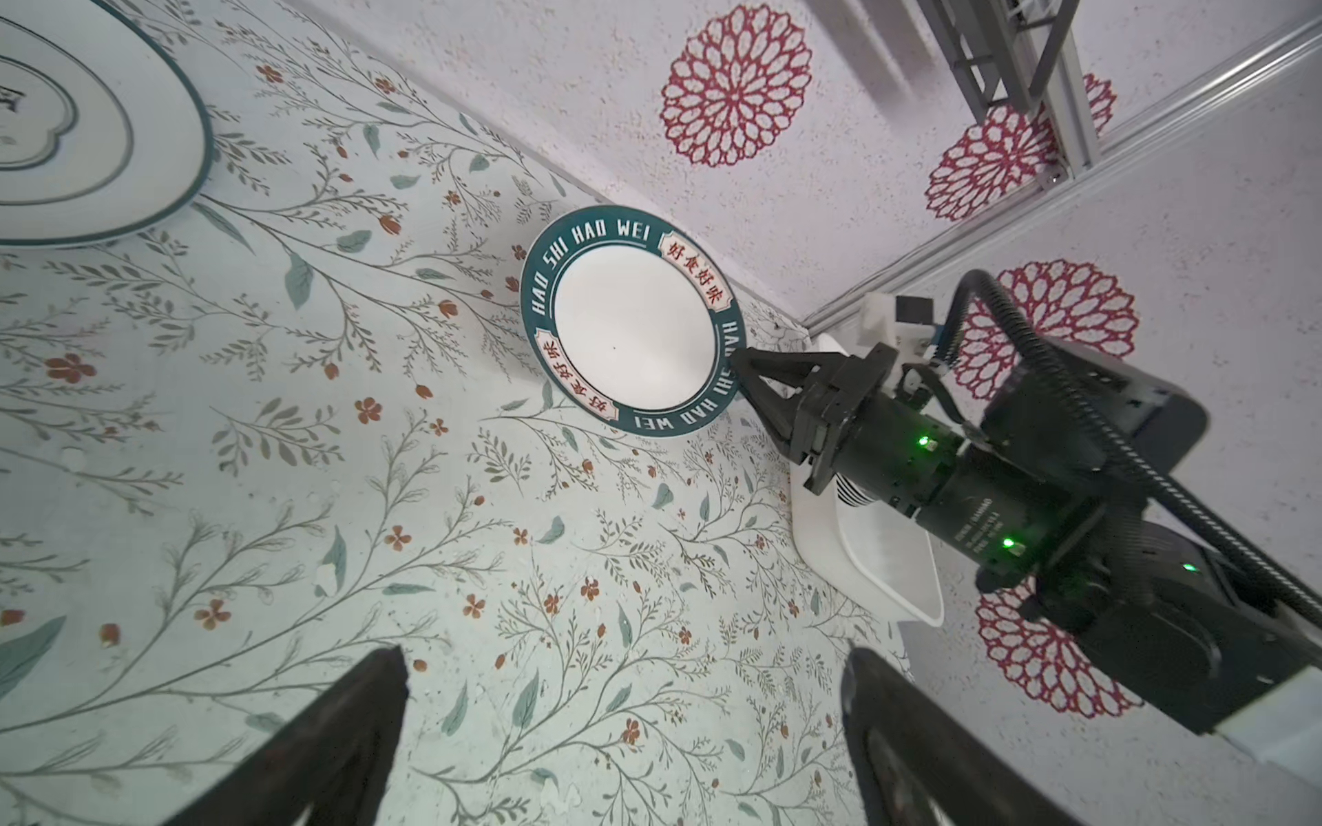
- Does the teal-rimmed plate at pixel (631, 308) measure less than 10 cm from side to side? (Y/N)
- N
- which of the ribbed black hose at pixel (1035, 351) and the teal-rimmed plate at pixel (631, 308) does the camera see from farther away
- the teal-rimmed plate
